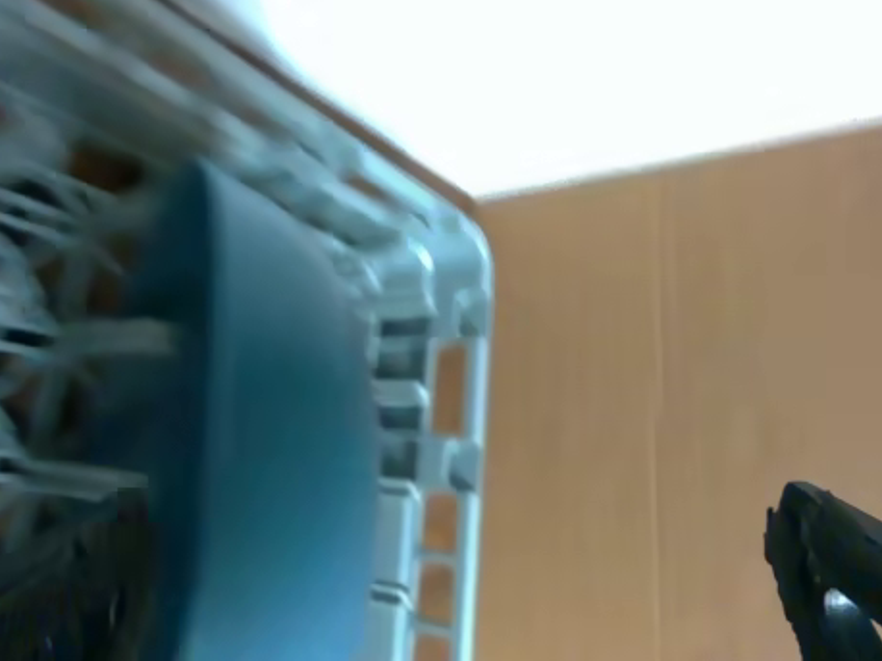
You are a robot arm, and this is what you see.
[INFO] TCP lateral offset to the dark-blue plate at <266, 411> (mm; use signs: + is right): -35
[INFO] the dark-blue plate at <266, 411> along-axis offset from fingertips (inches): 1
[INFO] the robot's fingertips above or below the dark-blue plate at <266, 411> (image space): below
